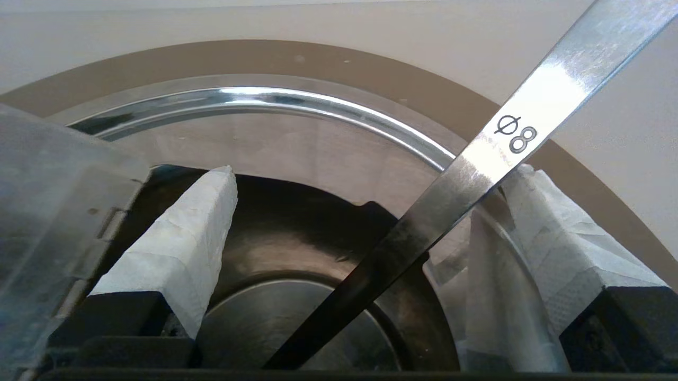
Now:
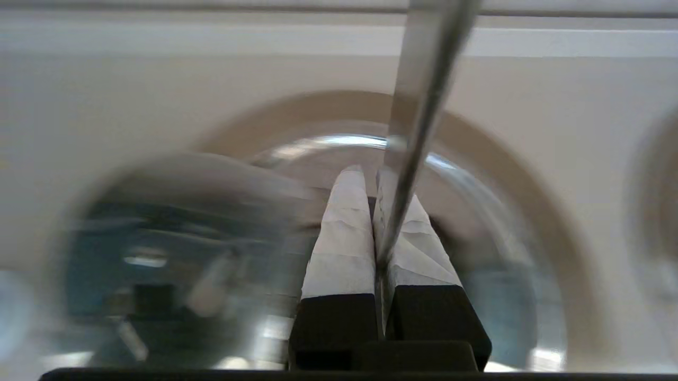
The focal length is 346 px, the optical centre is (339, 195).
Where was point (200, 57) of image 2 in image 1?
[40, 19]
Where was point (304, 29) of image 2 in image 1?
out of view
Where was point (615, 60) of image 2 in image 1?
out of view
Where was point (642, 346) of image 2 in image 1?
out of view
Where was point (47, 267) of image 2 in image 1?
out of view
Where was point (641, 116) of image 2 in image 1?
out of view
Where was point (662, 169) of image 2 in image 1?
out of view
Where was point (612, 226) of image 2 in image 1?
out of view
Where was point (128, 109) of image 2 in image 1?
out of view
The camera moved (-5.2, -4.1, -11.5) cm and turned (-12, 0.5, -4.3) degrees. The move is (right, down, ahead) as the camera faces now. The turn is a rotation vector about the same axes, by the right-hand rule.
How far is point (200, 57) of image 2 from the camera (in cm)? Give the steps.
Match in image 1: (40, 19)
Lens distortion: small
With the camera's turn undone = (40, 19) rotated by (12, -0.5, 4.3) degrees = (7, -114)
Parallax in x = 7 − 200 = -193 px
Pixels from centre = 7 − 339 = -332 px
Depth = (focal length × move right − pixels from centre × move ahead) ÷ parallax = (346 × (-5.2) − (-332) × (-11.5)) ÷ (-193) = (-1799.2 − 3818) ÷ (-193) = -5617.2 ÷ (-193) = 29.1 cm
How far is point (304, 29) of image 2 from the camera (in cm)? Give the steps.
Match in image 1: out of view, so can't triangulate
Depth ≈ 28.0 cm
